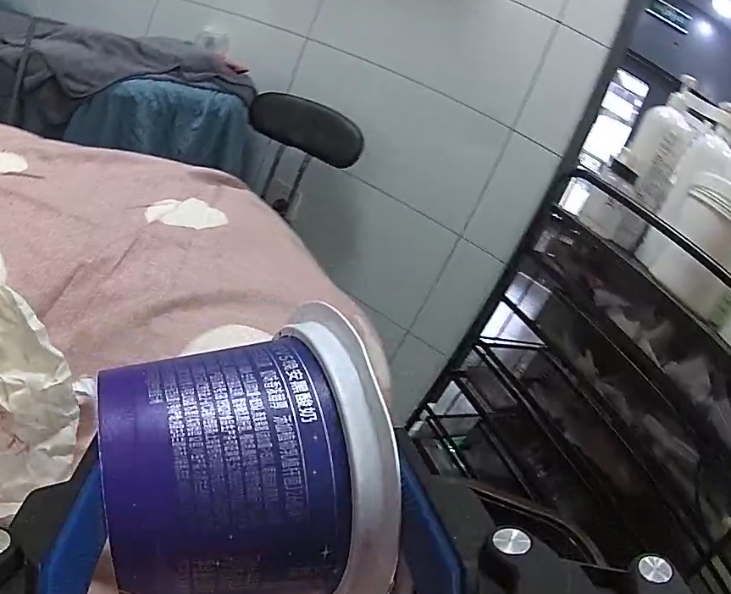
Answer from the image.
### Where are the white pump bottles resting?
On top of the black rack

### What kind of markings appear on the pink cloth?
The pink cloth has scattered white or cream patches on it.

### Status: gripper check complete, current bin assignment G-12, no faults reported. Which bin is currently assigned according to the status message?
The currently assigned bin is G-12.

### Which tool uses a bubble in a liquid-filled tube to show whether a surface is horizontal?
A spirit level

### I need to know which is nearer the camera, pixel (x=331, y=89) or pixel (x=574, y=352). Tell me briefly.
Pixel (x=574, y=352) is closer to the camera.

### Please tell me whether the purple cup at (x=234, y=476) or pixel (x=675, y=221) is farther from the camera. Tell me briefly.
Pixel (x=675, y=221) is further away.

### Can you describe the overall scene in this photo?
A gripper is holding a container with printed writing in a room with pale tiled or panelled walls. A bed or table covered with a pink cloth lies behind it, with a dark stool-like seat and draped grey and teal fabric farther back. On the right, a black metal rack holds white pump bottles and other containers.

